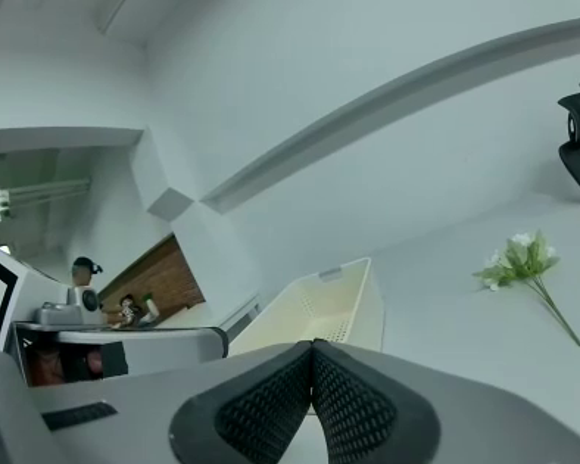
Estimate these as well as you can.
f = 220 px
[INFO] point (x=134, y=62) range from camera: 1.42 meters
[INFO] point (x=214, y=258) range from camera: 1.54 meters
[INFO] point (x=426, y=95) range from camera: 0.90 meters
[INFO] point (x=159, y=299) range from camera: 2.38 meters
[INFO] point (x=168, y=134) range from camera: 1.49 meters
